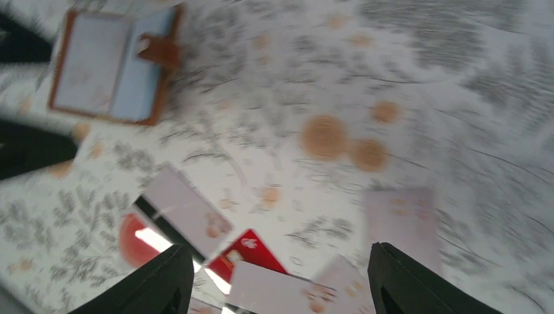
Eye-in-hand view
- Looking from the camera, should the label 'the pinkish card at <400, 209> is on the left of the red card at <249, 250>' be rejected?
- yes
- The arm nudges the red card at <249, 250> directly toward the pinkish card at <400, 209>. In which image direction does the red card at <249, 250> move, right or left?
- right
